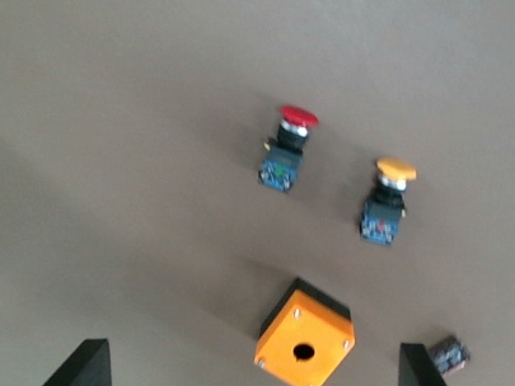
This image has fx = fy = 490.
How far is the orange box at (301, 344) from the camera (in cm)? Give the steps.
Real size ~ 9.6 cm
Edge pixels: (279, 379), (332, 298)
Apparent size = sqrt((332 - 279)**2 + (379 - 298)**2) = 97 px
Depth = focal length * real size / apparent size = 490 * 9.6 / 97 = 48.5 cm
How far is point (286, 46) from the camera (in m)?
0.47
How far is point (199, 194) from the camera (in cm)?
50.9
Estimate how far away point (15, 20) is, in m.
0.47
